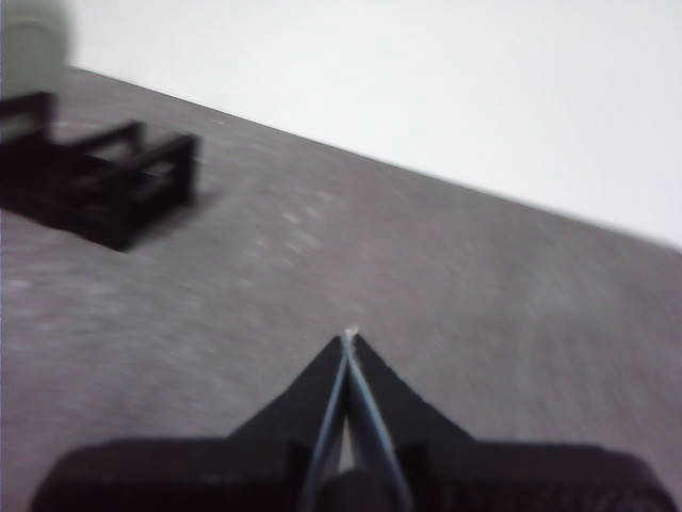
1. From this vantage point, how far off is the spot at (x=132, y=116)? (Unit: mm) Just the number.
693
2. Seen from the camera, which is farther off, the spot at (x=452, y=21) or the spot at (x=344, y=241)?
spot at (x=452, y=21)
3. Can you tell how far the spot at (x=70, y=95) is from the camera? (Unit: mm) Just the number.
708
4. If I'm looking through this camera, how far away is the spot at (x=222, y=178)? (Unit: mm) Just the number.
591
5. The spot at (x=559, y=261) is it farther from camera than the spot at (x=151, y=226)? Return a boolean.
True
